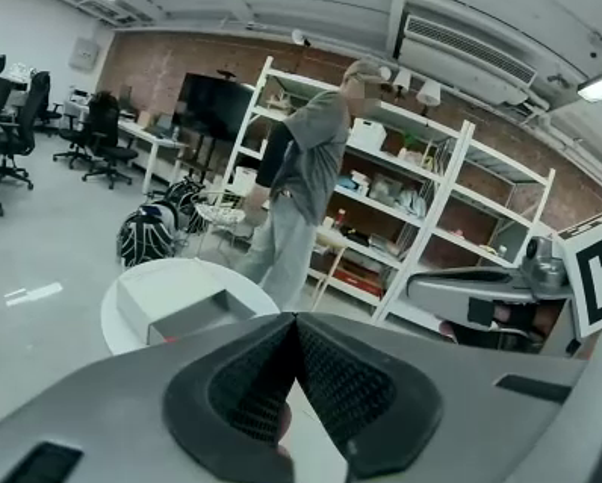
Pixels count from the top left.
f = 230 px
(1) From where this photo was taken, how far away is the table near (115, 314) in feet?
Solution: 1.4 feet.
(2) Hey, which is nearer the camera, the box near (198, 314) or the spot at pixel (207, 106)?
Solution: The box near (198, 314) is nearer.
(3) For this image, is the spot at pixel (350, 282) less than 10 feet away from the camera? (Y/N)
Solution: Y
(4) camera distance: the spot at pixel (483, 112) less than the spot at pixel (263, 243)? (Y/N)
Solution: N
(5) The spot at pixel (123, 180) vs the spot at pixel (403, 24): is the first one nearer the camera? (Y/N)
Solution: N
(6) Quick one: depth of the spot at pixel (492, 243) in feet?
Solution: 7.1 feet, roughly.
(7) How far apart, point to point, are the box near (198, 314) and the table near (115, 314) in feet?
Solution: It's about 0.6 feet.
